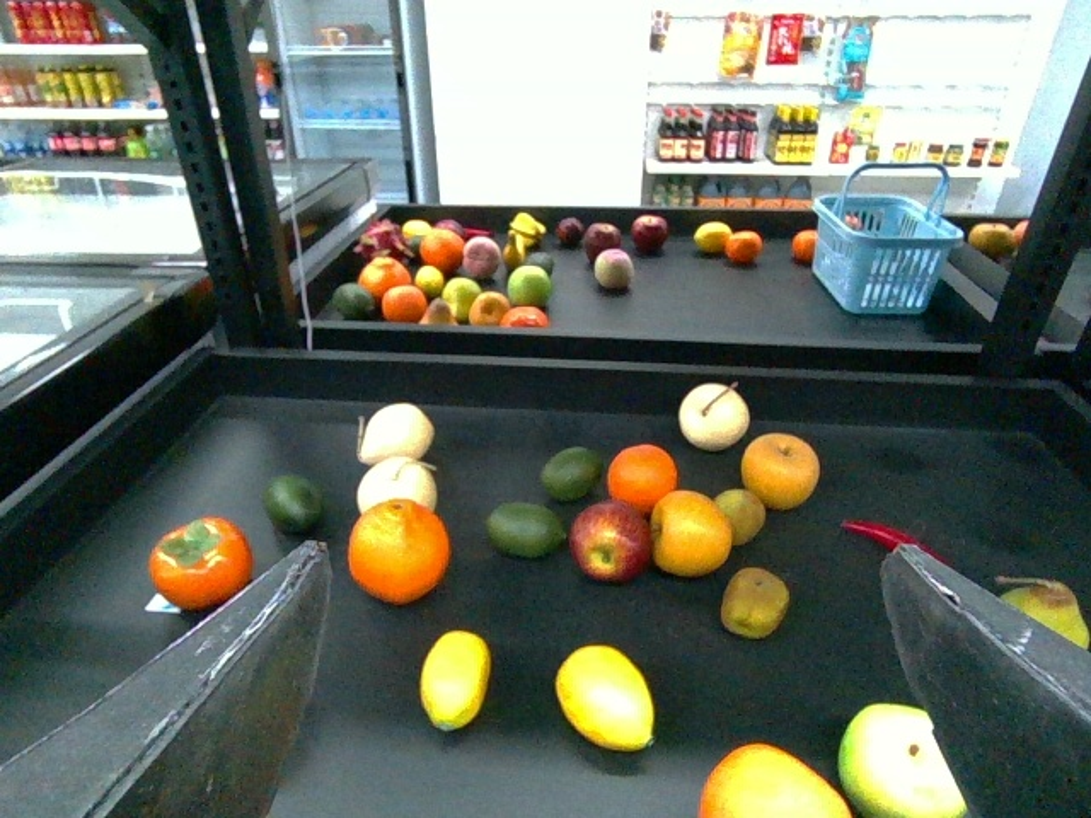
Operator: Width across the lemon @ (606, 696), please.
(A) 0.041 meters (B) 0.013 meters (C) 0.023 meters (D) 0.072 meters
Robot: D
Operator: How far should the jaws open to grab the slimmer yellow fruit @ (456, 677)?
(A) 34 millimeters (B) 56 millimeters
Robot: B
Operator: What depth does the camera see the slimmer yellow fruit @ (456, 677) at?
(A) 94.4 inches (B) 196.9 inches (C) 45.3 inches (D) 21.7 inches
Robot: D
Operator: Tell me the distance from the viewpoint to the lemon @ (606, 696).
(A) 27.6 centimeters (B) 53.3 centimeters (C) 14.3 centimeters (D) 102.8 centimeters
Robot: B
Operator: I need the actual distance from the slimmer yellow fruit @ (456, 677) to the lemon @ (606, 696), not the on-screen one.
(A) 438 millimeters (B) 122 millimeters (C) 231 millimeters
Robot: B
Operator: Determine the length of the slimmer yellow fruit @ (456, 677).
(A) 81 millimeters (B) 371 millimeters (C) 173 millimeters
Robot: A
